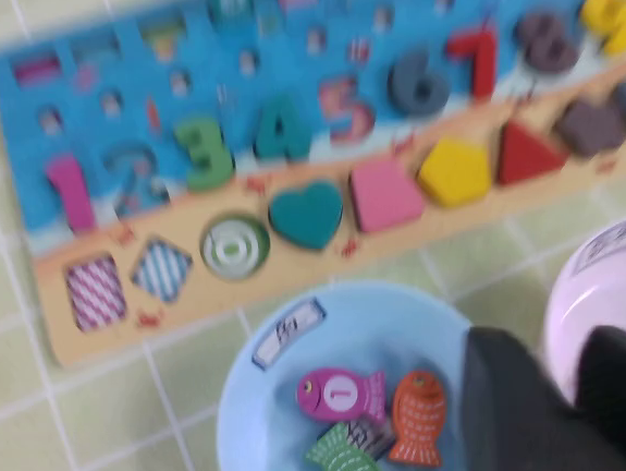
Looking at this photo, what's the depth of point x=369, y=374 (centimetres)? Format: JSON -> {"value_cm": 30.8}
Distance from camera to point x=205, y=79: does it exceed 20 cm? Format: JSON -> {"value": true}
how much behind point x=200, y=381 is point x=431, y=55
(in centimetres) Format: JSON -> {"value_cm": 5.7}
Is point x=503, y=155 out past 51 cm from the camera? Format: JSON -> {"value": false}
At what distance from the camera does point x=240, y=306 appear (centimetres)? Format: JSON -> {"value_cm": 32.4}
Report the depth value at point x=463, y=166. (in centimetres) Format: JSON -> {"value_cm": 34.0}
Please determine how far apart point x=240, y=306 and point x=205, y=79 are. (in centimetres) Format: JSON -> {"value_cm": 13.0}
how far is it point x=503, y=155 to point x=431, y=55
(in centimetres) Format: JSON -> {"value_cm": 7.2}
